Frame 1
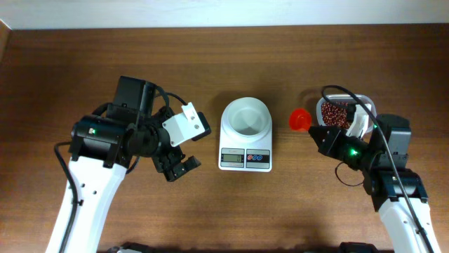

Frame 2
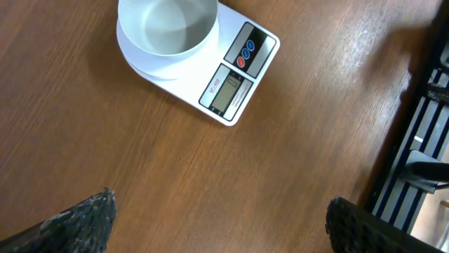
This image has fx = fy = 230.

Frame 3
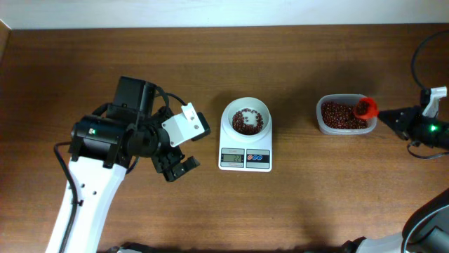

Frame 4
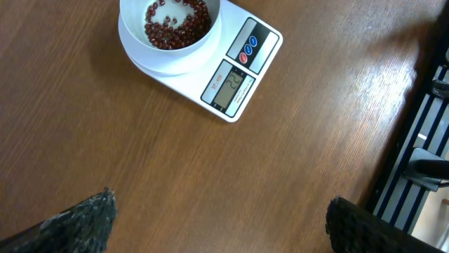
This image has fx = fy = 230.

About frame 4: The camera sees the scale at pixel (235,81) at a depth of 32.9 cm.
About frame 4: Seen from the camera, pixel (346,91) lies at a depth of 34.6 cm.
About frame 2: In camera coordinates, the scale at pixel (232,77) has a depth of 33.1 cm.
